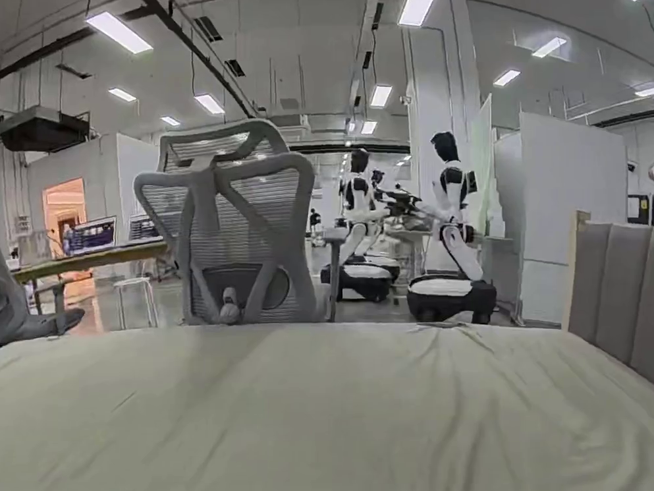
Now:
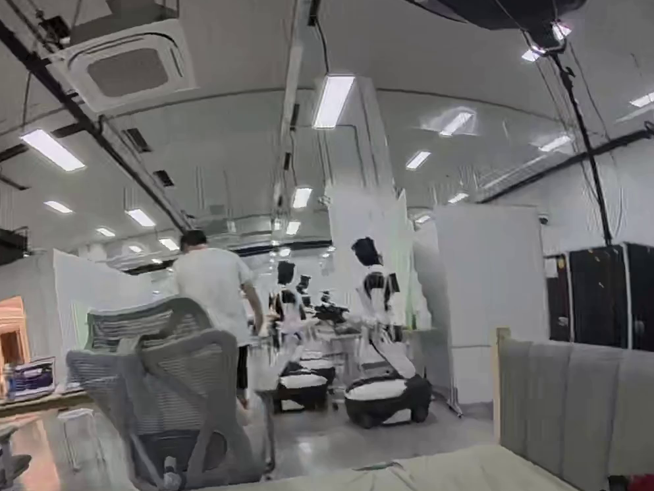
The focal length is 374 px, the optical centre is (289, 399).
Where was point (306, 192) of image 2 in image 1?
[386, 90]
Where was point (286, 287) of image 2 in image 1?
[359, 175]
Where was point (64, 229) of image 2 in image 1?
[128, 117]
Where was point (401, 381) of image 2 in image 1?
[467, 282]
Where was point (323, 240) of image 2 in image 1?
[399, 145]
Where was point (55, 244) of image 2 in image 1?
[118, 129]
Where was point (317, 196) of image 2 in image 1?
[398, 96]
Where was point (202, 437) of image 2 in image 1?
[265, 272]
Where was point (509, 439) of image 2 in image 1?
[579, 325]
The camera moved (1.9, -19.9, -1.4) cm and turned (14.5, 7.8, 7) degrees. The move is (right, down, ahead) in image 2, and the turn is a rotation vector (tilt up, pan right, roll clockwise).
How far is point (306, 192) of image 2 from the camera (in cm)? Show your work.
Match in image 1: (386, 90)
Lens distortion: too large to triangulate
Depth ≈ 647.6 cm
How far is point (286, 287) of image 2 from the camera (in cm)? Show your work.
Match in image 1: (359, 175)
Lens distortion: too large to triangulate
Depth ≈ 381.3 cm
